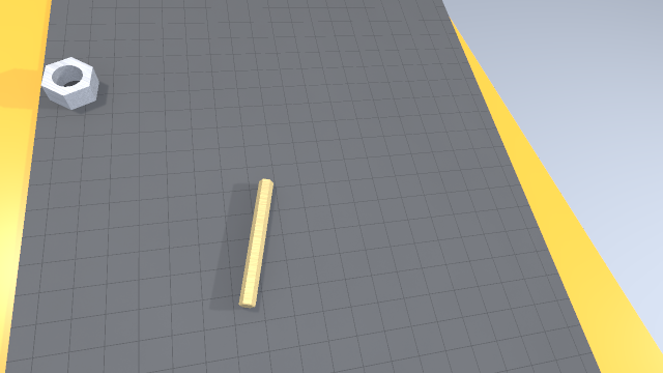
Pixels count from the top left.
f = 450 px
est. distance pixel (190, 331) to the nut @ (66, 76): 0.174 m
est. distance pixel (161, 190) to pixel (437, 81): 0.205 m
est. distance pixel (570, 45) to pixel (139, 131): 1.796 m
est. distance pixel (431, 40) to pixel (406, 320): 0.217 m
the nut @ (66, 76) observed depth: 0.274 m
